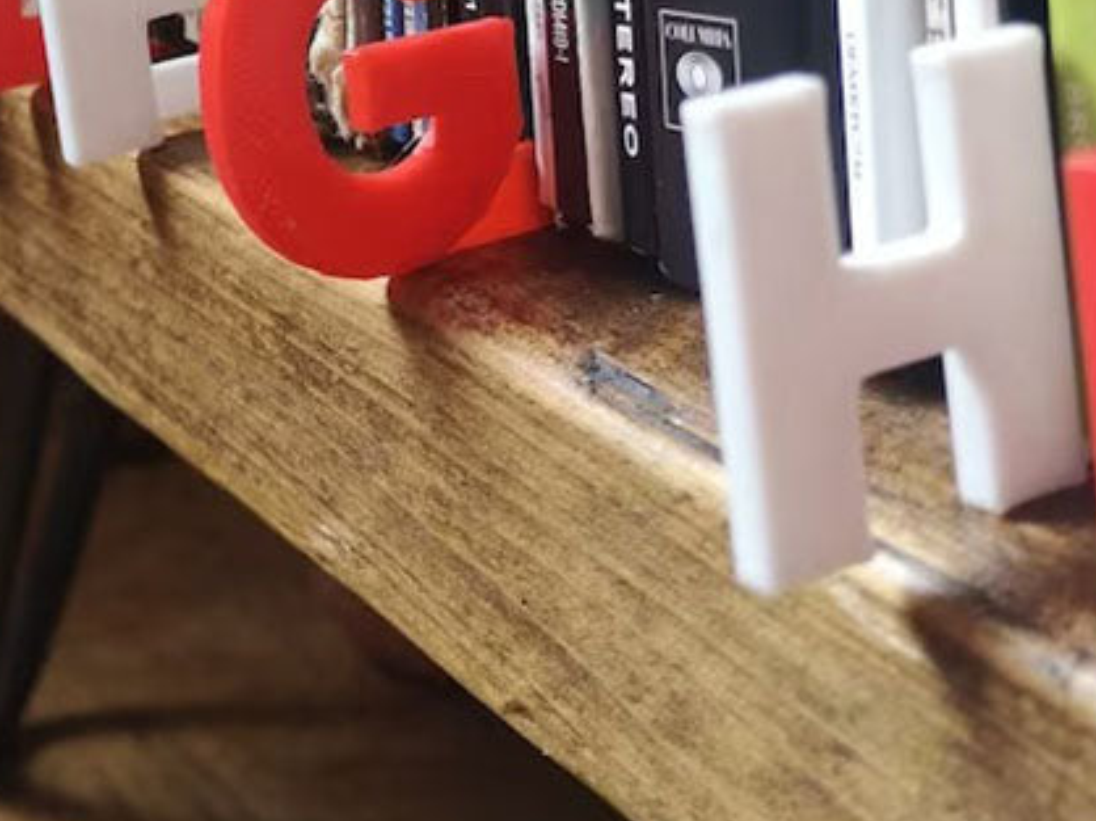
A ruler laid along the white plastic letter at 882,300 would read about seven centimetres.
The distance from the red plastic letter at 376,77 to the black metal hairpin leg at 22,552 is thirty-seven centimetres.
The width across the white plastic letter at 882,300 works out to five centimetres.
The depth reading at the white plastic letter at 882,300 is forty-six centimetres.
